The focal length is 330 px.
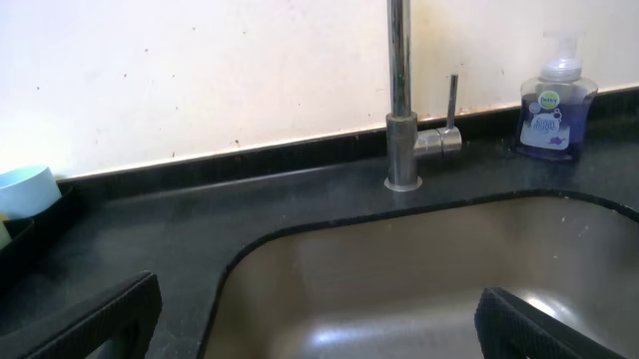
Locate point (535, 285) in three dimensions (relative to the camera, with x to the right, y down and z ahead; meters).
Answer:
(0.271, 0.128, 0.406)

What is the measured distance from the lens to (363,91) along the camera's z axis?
0.465m

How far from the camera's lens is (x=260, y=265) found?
0.371 m

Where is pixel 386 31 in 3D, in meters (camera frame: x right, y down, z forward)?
(0.089, -0.202, 0.431)

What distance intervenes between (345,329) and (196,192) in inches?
11.19

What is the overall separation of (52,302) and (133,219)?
137 millimetres

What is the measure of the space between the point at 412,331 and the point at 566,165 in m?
0.284

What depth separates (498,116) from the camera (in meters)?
0.474

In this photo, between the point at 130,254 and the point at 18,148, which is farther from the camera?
the point at 18,148

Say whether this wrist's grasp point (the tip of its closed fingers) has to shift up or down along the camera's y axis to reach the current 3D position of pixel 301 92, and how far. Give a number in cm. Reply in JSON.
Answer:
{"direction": "up", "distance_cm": 15.8}

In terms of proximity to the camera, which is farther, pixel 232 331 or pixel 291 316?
pixel 291 316

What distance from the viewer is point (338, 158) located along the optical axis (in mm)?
487

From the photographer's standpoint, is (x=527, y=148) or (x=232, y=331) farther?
(x=527, y=148)

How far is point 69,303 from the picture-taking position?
0.325 metres

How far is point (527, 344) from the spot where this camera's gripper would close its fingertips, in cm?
5.4

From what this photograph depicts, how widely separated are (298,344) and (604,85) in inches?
22.63

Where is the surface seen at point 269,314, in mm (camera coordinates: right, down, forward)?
(-60, 154, 383)

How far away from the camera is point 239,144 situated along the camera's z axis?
48.7cm

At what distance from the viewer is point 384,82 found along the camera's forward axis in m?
0.461

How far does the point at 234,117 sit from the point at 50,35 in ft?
0.789

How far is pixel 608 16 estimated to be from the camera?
0.441 metres

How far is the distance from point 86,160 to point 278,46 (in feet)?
1.084

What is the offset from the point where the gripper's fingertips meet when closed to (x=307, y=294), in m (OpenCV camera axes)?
(-0.016, 0.110, 0.309)

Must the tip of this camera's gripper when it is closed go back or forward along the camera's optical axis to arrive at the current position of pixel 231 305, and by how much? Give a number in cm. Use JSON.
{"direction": "forward", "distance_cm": 22.9}

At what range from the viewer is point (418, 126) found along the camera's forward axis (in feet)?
1.562
